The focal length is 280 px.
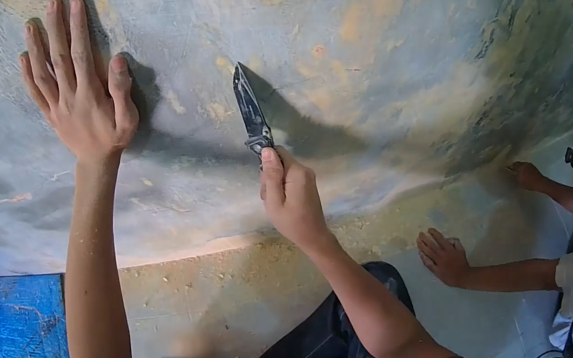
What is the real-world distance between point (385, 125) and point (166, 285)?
63.0cm

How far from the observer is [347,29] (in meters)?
0.235

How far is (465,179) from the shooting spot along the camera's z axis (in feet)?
2.352

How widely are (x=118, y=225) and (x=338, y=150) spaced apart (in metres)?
0.419

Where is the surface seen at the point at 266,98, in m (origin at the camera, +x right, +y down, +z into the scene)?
(-0.021, -0.087, 0.292)

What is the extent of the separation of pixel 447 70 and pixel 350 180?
0.281 m

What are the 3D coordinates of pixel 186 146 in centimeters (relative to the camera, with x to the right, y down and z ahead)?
(-12.2, -3.9, 32.6)

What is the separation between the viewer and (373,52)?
26.7 cm

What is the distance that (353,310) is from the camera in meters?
0.340

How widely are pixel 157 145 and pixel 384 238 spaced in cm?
58.8

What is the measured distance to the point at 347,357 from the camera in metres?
0.451

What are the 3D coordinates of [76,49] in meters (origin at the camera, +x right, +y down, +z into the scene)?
(-0.168, -0.101, 0.159)

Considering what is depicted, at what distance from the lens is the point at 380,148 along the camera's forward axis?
1.477 ft

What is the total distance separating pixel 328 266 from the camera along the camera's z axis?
31.9 centimetres

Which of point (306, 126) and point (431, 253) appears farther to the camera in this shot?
point (431, 253)

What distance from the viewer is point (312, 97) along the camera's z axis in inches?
12.07

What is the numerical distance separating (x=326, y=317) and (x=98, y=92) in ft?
1.696

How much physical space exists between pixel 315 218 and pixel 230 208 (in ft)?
0.738

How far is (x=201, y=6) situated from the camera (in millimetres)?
184
